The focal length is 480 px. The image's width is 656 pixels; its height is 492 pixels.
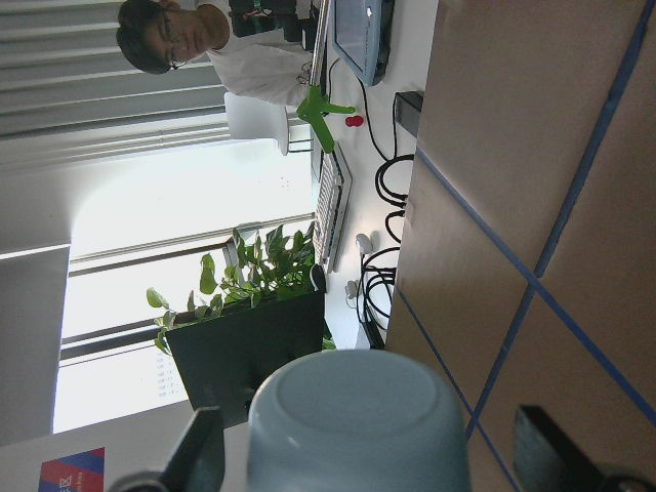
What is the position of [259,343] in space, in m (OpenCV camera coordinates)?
(-0.146, 0.203, 0.989)

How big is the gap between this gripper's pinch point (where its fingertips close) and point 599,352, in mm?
285

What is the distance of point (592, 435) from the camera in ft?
1.279

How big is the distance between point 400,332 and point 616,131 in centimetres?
50.9

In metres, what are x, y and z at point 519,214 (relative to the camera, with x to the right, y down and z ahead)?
(0.168, -0.028, 0.425)

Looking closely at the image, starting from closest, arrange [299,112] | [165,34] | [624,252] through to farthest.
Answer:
[624,252], [299,112], [165,34]

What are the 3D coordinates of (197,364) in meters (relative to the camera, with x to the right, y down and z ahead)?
(-0.269, 0.240, 0.965)

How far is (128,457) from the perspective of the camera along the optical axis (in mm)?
2317

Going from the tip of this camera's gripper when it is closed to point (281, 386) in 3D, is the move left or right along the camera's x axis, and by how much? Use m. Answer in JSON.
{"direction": "left", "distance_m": 0.025}

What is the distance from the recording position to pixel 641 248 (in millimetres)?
312

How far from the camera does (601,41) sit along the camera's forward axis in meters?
0.309

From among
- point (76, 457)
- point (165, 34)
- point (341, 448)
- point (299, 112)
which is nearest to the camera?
point (341, 448)

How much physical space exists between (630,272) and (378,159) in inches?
24.44

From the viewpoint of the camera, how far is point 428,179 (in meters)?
0.572

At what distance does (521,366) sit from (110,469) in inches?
94.10

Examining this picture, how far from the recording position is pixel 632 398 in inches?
13.48

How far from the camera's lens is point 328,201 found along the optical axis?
3.899 ft

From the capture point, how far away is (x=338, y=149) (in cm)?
111.5

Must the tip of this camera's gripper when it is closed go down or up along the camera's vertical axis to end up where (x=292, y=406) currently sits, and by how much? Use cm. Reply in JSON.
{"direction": "up", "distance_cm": 1.7}

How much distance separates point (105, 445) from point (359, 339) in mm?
1830

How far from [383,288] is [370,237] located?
146 millimetres

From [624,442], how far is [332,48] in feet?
2.962

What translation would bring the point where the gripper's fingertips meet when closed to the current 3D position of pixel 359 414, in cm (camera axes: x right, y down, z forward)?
(-0.5, -1.6, -4.3)

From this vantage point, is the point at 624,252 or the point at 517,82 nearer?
the point at 624,252

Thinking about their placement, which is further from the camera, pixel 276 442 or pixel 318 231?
pixel 318 231

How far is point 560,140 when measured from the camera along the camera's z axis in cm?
36.1

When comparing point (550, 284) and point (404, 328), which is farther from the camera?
point (404, 328)
